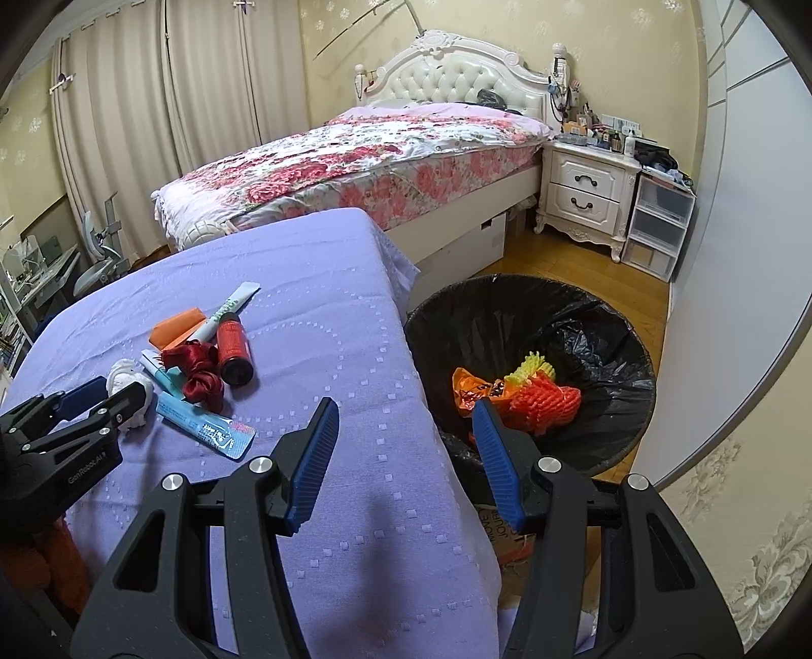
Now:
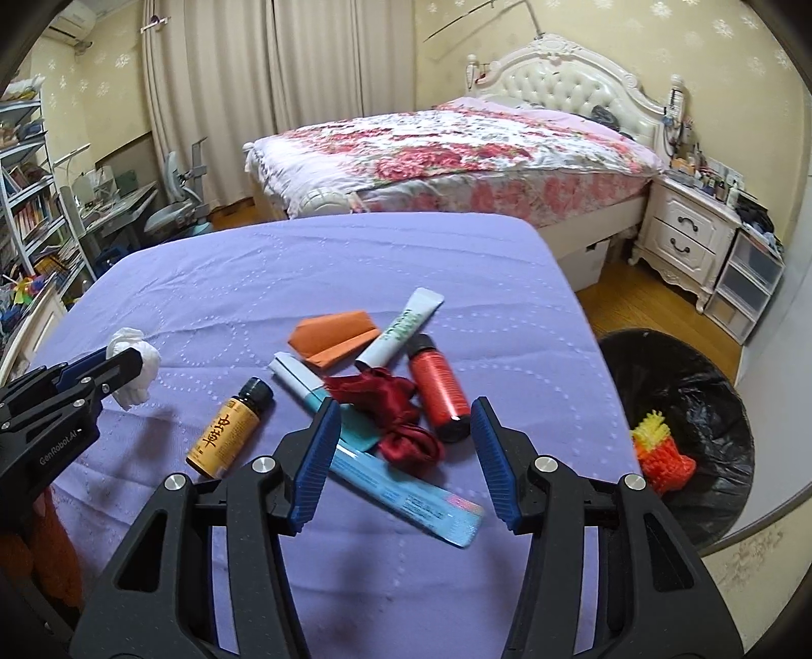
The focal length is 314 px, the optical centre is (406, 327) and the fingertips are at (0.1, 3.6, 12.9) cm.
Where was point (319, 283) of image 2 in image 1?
[182, 299]
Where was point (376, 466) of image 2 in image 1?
[187, 407]
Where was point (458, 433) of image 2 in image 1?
[238, 374]
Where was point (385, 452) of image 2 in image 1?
[185, 393]
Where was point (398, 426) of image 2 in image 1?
[194, 372]
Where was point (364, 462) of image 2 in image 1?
[181, 406]
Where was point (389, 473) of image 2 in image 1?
[194, 411]
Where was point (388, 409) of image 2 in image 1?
[189, 362]
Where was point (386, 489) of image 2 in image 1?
[191, 421]
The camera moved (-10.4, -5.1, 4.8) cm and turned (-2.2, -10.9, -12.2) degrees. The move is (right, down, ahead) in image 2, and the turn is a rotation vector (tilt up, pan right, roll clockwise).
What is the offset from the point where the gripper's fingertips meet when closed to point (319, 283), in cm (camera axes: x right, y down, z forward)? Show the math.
Same point in image 1: (182, 299)
Lens distortion: too large to triangulate
Depth by eye ≈ 27.9 cm
Right of the camera ≈ -8.0 cm
Down from the camera ≈ -4.0 cm
From the fingertips = (right, down, depth) - fingertips = (-8.0, -4.0, 27.9) - (0.1, 3.6, 12.9) = (-8.1, -7.6, 15.0) cm
Is that point where the fingertips would close? no
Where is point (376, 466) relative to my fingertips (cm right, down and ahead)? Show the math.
Same point in image 1: (187, 407)
Lens distortion: too large to triangulate
Depth by eye ≈ 14.3 cm
Right of the camera ≈ -1.5 cm
Down from the camera ≈ 6.8 cm
From the fingertips = (right, down, depth) - fingertips = (-1.5, 6.8, 14.3) - (0.1, 3.6, 12.9) = (-1.6, 3.2, 1.4) cm
Is that point where the fingertips would close? no
